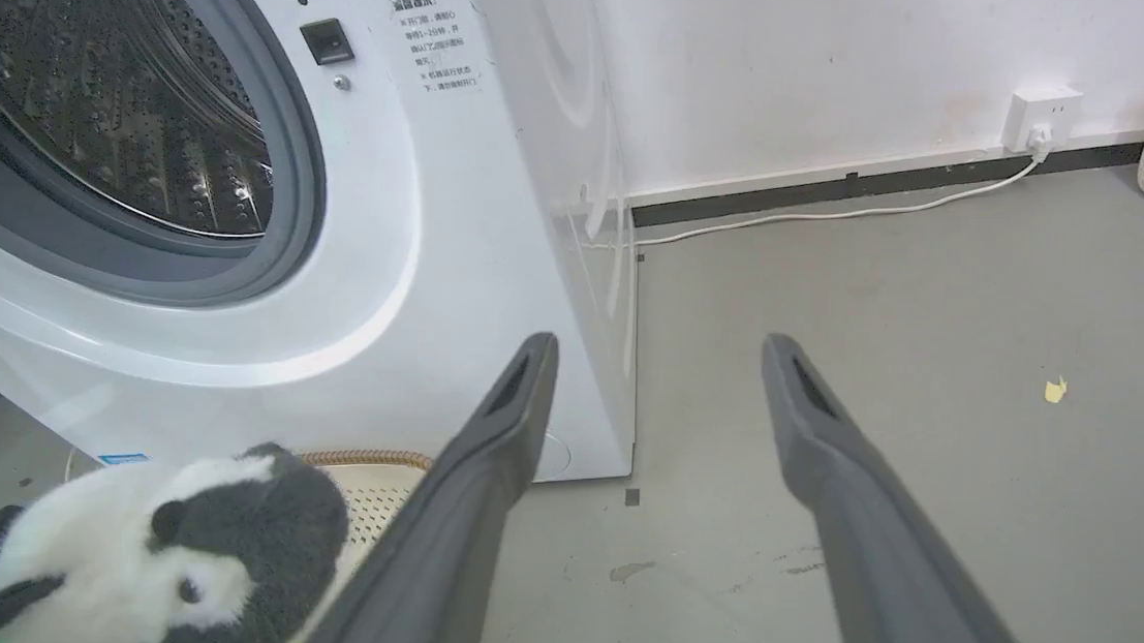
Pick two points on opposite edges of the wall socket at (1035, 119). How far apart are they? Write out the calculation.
True size ≈ 10.9 cm
Edge pixels: (1008, 119), (1077, 119)
Size in the image = 1077 − 1008 = 69 px
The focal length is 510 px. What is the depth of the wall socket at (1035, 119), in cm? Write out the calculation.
Distance from the camera = focal length × true size ÷ size in the image = 510 × 10.9 ÷ 69 = 80.6 cm
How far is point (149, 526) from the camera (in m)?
0.258
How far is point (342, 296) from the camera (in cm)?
40.3
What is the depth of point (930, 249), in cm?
78.9
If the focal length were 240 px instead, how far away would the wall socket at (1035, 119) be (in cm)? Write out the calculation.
Distance from the camera = focal length × true size ÷ size in the image = 240 × 10.9 ÷ 69 = 37.9 cm
